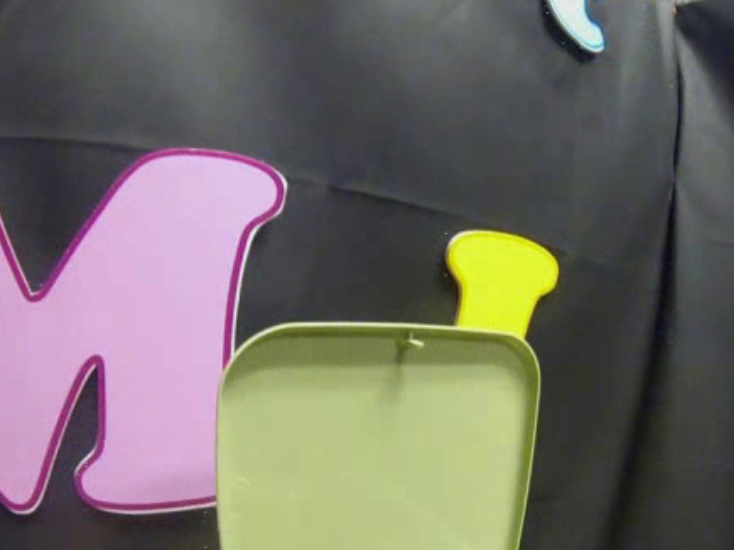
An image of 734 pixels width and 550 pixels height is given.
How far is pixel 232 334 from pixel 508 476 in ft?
0.78

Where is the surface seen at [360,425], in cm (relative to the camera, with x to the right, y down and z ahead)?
(-0.4, 8.4, 25.6)

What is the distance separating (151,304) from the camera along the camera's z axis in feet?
1.23

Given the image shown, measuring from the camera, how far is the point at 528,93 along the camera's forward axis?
609 mm

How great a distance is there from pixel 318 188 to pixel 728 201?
69.0 centimetres

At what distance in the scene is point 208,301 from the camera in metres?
0.40

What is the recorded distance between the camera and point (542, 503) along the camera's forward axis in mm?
597

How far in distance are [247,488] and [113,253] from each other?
0.741ft

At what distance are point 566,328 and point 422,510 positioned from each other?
0.43m

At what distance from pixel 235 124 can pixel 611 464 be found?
0.69 meters

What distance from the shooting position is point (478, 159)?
0.56m

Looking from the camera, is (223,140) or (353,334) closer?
(353,334)

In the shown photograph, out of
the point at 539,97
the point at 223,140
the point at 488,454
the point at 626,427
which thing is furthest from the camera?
the point at 626,427

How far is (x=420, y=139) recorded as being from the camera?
51.4 cm

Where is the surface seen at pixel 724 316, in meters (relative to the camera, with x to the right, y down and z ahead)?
(0.543, 0.040, 0.702)

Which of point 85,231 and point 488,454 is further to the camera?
point 85,231

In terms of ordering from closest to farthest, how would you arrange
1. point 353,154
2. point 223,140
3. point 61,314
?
1. point 61,314
2. point 223,140
3. point 353,154

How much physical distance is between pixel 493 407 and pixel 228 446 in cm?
15.0

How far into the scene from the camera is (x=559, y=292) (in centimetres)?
62.4

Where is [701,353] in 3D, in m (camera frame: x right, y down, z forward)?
(0.515, 0.112, 0.717)

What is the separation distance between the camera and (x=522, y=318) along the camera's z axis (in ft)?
1.91

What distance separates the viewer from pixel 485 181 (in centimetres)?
56.0

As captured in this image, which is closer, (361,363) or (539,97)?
(361,363)
